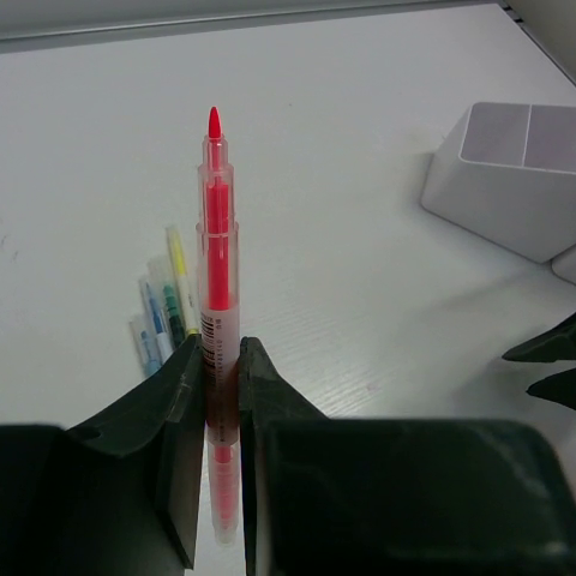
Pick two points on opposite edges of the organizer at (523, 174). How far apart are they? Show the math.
Physical span ≈ 13.9 cm
Opposite edges: (519, 252), (526, 105)
Apparent span = √((526 − 519)² + (252 − 105)²) = 147 px
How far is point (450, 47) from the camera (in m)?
0.620
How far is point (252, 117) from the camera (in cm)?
48.5
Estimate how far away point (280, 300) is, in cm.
39.3
